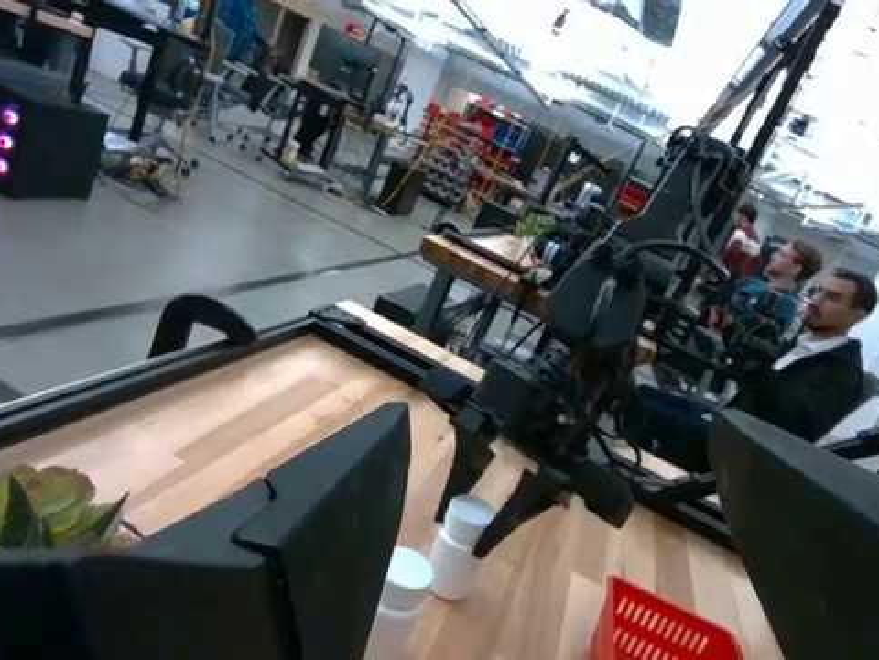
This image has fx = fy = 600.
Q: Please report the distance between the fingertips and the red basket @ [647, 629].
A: Approx. 0.414 metres.
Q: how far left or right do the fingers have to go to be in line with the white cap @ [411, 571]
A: Left: 0.074 metres.
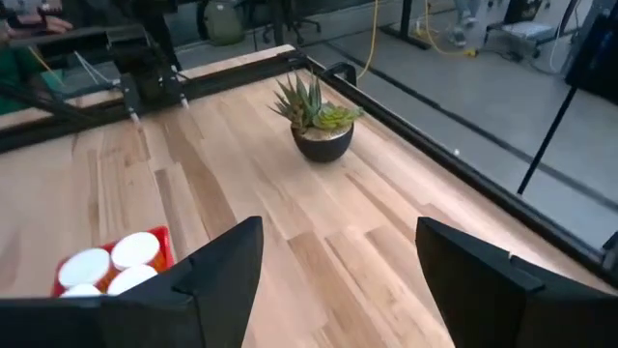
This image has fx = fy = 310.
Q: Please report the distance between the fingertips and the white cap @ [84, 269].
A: Approx. 0.325 metres.
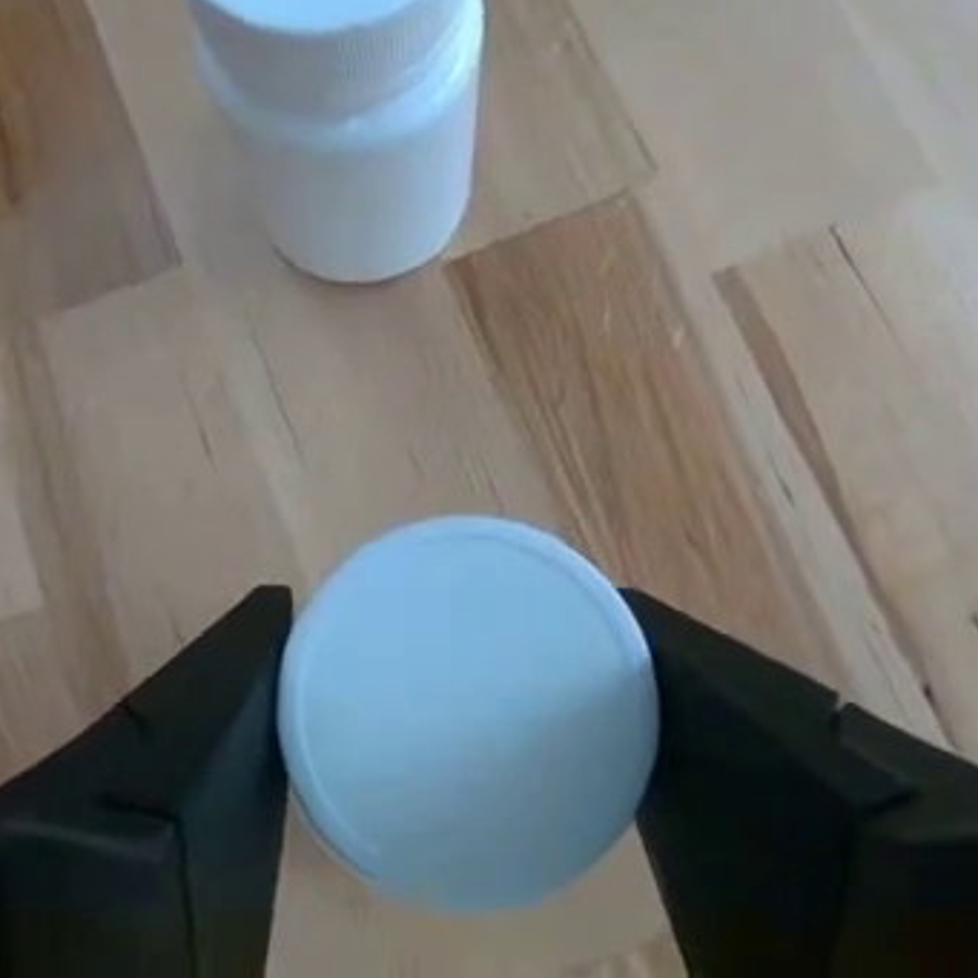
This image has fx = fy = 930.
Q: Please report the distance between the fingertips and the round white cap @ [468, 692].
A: Approx. 0.025 metres.
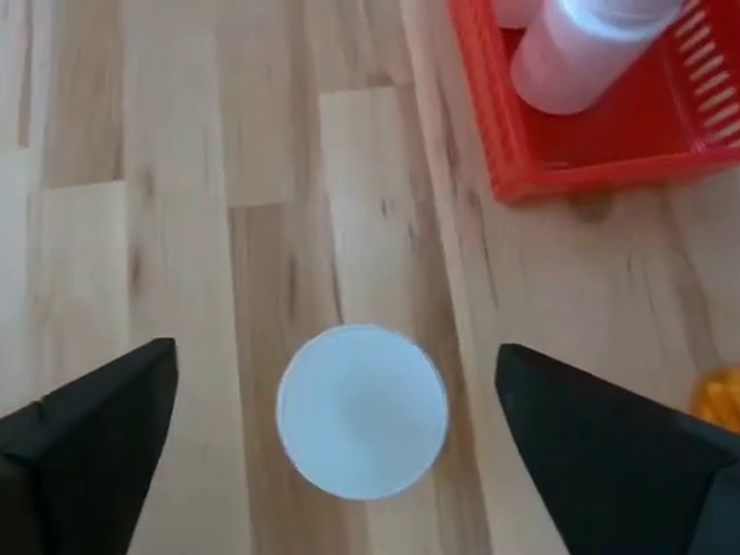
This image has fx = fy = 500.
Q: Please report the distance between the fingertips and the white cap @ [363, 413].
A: Approx. 0.026 metres.
